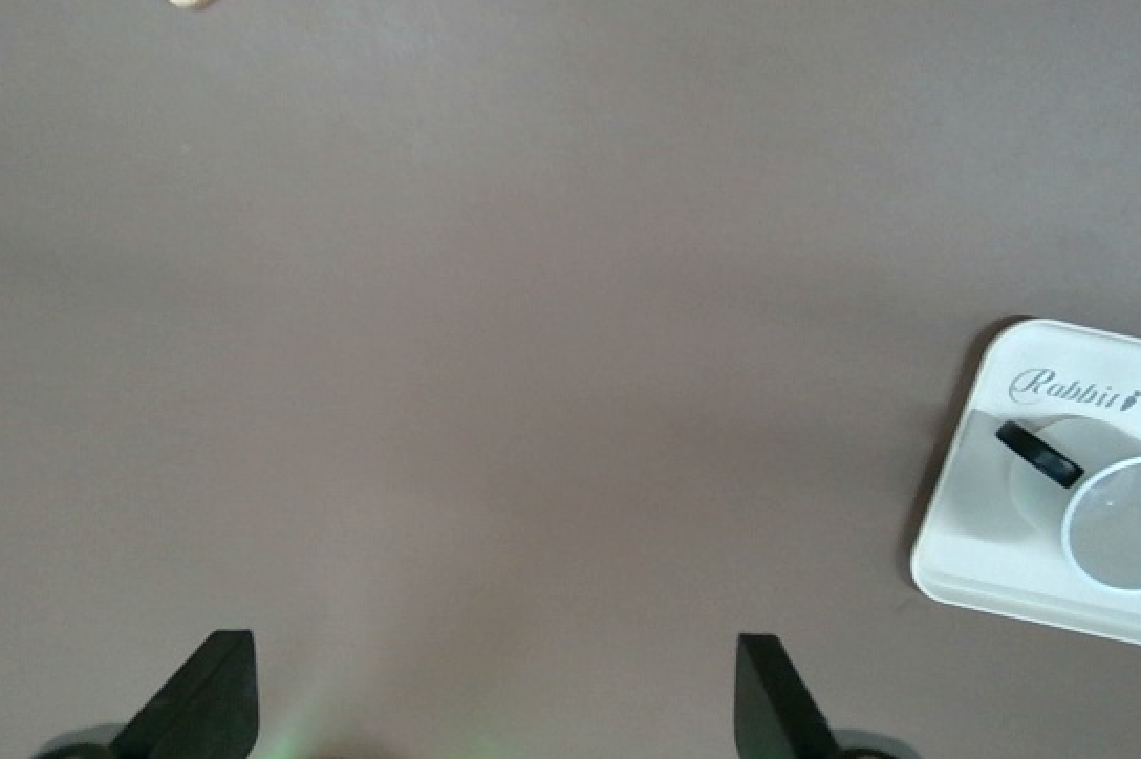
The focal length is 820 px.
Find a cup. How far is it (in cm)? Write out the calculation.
Location: (1125, 506)
Edge pixels: (1104, 422), (1104, 586)
Size in pixels = 586 - 422 = 164 px
Real size ≈ 10.6 cm
Depth = focal length * real size / size in pixels = 820 * 10.6 / 164 = 53.0 cm
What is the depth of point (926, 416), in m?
0.58
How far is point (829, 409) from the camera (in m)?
0.58
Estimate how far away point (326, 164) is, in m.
0.56
